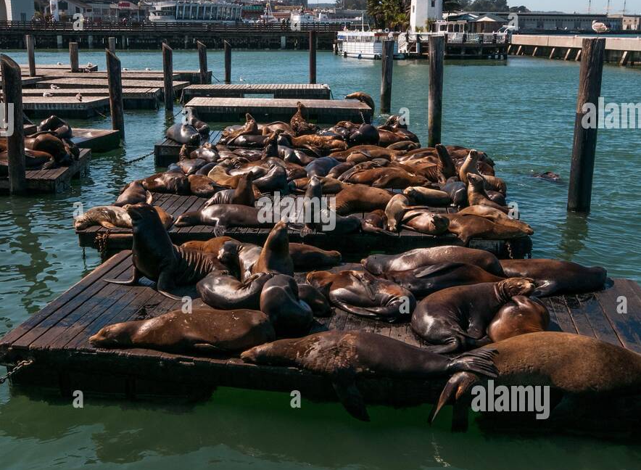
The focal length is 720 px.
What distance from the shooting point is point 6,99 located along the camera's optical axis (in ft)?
40.3

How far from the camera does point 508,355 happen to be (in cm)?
511

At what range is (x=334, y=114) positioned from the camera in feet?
72.7

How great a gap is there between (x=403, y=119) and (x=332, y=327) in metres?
13.1

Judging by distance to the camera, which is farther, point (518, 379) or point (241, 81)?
point (241, 81)

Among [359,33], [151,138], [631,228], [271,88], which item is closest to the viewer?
[631,228]

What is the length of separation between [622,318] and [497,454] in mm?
2061

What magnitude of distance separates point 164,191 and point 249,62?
168 ft

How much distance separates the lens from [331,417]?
556 cm

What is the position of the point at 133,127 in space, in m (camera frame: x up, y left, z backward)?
(3.42, 5.96, -22.71)

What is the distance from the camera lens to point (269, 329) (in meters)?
5.64

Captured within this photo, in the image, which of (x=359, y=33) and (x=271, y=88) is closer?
(x=271, y=88)

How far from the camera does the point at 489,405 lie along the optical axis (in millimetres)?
5160

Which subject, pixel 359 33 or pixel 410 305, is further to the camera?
pixel 359 33

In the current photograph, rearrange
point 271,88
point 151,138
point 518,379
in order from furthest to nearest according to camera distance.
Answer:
1. point 271,88
2. point 151,138
3. point 518,379

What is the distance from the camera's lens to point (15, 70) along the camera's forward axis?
1234 cm

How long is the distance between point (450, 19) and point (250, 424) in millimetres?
63064

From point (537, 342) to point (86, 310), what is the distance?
3.85 meters

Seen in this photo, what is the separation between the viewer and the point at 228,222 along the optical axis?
895cm

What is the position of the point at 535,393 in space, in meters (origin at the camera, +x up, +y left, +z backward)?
(-1.11, -1.50, -5.07)

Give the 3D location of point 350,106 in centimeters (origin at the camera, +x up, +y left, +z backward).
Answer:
(401, -93, -2249)

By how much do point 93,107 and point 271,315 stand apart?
20197 millimetres

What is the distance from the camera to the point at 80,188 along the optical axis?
13942 millimetres
